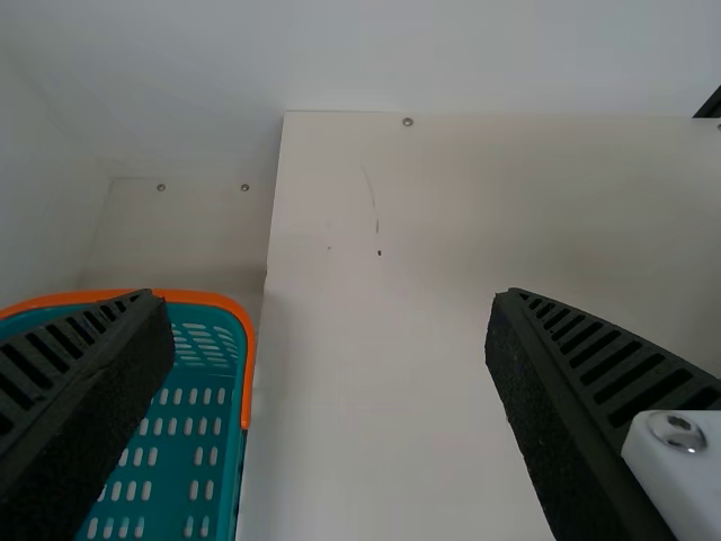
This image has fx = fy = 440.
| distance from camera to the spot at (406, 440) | 41.5 centimeters |
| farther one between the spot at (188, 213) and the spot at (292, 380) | the spot at (188, 213) |
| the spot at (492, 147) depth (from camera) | 57.9 centimeters |
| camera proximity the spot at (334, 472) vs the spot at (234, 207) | the spot at (334, 472) |
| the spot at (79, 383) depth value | 7.9 centimeters |
